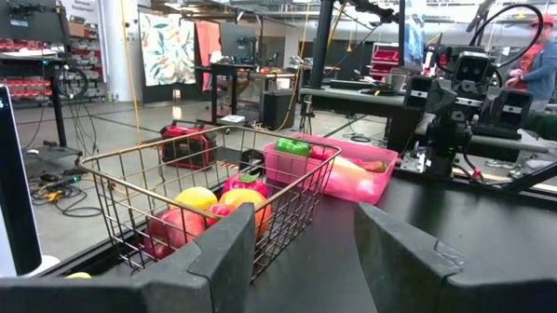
(1) Checking: how far is the surface at (77, 197) from the surface at (400, 297), in centimeters?
Solution: 287 centimeters
(2) depth of the surface at (468, 183)
I need it in centimeters.
Solution: 67 centimeters
(3) depth from camera for the surface at (251, 47)
I need it in centimeters.
Solution: 451 centimeters
